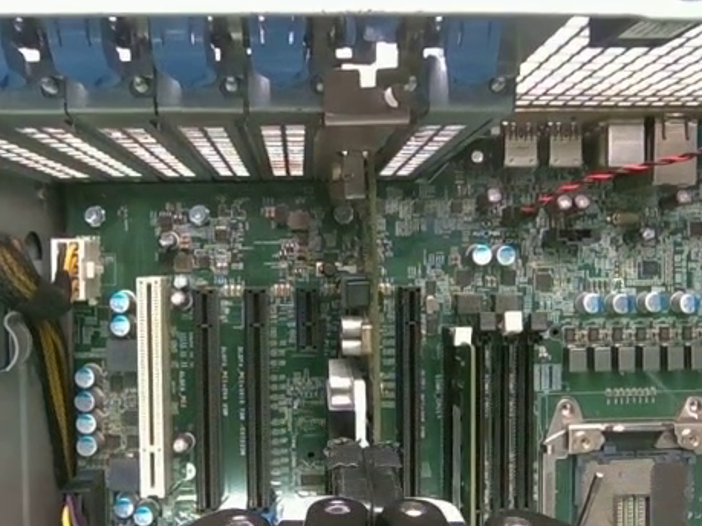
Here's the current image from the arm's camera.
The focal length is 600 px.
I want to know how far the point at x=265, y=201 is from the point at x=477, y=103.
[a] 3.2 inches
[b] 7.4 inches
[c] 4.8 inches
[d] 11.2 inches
[c] 4.8 inches
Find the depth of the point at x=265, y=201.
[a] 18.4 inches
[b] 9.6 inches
[b] 9.6 inches
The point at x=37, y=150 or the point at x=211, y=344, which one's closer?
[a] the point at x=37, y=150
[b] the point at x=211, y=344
[a] the point at x=37, y=150
